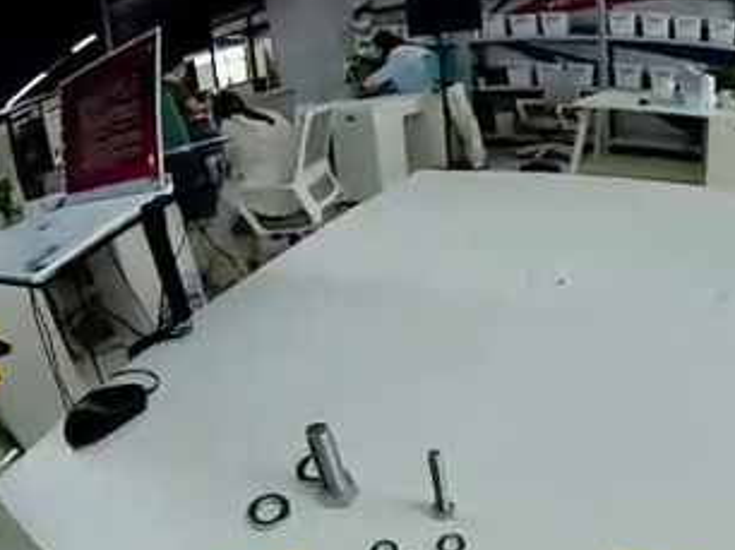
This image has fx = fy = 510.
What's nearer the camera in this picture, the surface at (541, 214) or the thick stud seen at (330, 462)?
The thick stud seen at (330, 462).
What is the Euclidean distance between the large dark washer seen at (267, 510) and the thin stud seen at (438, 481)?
141 mm.
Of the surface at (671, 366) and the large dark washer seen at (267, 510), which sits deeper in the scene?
The surface at (671, 366).
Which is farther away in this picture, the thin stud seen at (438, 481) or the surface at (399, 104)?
The surface at (399, 104).
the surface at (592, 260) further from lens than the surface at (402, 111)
No.
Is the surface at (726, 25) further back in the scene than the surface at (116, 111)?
Yes.
